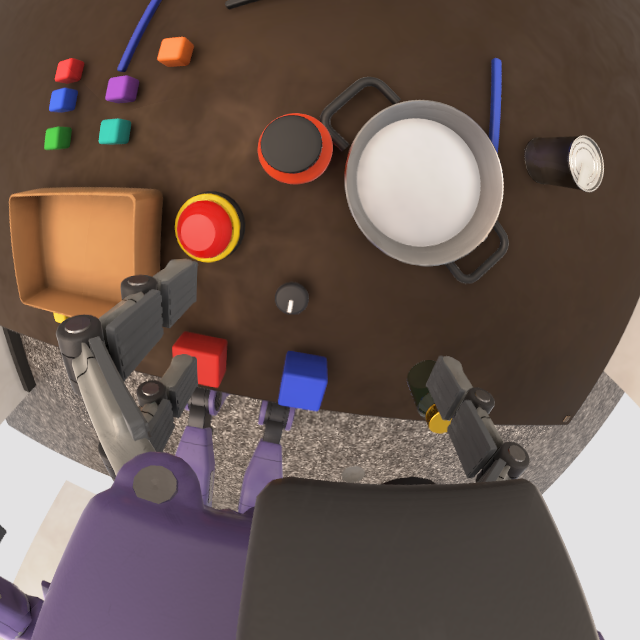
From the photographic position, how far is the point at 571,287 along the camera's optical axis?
12.81 inches

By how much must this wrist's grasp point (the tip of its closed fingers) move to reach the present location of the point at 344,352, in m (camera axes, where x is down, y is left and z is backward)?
(0.023, -0.031, -0.216)

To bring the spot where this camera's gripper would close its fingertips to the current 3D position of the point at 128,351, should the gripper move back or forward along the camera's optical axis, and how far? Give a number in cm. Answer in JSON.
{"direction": "back", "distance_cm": 7.1}

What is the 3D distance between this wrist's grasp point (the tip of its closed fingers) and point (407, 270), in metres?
0.207

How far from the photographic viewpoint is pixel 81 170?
0.849ft

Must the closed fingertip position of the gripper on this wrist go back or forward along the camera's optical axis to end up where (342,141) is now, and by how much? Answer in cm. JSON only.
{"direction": "forward", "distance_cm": 9.0}

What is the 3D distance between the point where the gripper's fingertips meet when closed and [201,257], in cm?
19.5

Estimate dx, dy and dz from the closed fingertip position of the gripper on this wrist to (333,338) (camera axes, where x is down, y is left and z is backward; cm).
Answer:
(0.6, -1.7, -20.7)

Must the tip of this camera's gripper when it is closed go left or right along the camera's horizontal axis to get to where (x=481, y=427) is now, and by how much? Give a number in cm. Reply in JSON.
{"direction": "right", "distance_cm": 6.7}

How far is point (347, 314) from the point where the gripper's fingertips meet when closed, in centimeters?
19.7

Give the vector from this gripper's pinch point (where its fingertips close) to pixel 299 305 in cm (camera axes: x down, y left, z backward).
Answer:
(-3.2, 2.1, -16.4)

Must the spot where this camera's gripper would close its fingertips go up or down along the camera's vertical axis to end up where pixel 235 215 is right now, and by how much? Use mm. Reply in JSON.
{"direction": "up", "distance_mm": 119}

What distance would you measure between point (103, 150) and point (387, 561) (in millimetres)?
410

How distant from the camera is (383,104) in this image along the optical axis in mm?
243

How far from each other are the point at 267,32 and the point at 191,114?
0.118m

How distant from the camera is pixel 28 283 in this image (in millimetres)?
281

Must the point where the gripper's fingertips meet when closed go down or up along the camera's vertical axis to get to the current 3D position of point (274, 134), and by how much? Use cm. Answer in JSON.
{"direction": "up", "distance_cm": 14.4}

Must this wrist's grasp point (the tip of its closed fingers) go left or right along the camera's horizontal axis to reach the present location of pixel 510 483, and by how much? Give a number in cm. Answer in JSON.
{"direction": "right", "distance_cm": 2.2}

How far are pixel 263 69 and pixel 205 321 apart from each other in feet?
0.959

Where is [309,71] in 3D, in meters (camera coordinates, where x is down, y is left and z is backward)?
(-0.244, 0.010, -0.228)
